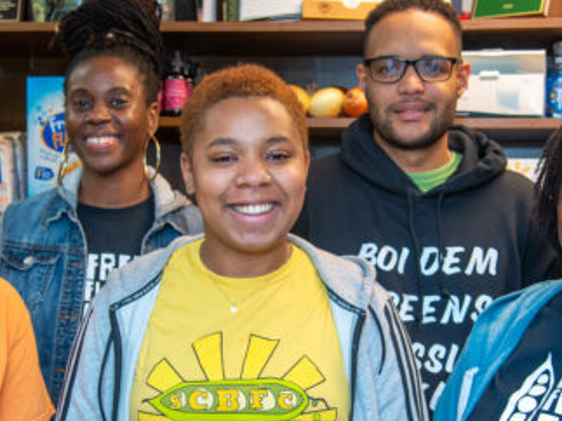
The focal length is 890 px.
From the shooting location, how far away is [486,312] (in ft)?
4.69

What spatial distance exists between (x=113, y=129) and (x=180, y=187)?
1.31 metres

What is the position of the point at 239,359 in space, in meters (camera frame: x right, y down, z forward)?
(-0.06, 0.21, 1.27)

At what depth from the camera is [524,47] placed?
9.61 feet

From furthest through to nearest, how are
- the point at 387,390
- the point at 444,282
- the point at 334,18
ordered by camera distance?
the point at 334,18 → the point at 444,282 → the point at 387,390

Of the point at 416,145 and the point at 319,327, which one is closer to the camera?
the point at 319,327

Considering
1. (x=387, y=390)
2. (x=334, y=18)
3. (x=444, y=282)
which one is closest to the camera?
(x=387, y=390)

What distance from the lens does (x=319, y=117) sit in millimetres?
2775

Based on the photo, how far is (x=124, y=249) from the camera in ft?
6.30

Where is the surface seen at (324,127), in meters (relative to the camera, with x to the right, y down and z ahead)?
(0.13, -0.25, 2.76)

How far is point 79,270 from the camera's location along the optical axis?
74.5 inches

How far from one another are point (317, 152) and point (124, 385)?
76.2 inches

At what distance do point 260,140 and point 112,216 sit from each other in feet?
2.29

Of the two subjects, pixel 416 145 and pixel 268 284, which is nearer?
pixel 268 284

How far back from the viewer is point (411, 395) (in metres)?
1.30

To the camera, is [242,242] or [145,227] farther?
[145,227]

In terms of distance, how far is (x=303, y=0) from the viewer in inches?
109

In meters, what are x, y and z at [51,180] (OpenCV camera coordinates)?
(-0.71, -0.09, 2.77)

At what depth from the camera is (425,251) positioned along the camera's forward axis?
1.79 metres

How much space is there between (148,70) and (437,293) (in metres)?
0.82

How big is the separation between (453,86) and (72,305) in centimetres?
91

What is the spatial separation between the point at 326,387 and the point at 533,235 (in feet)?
2.43

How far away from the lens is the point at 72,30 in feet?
6.83
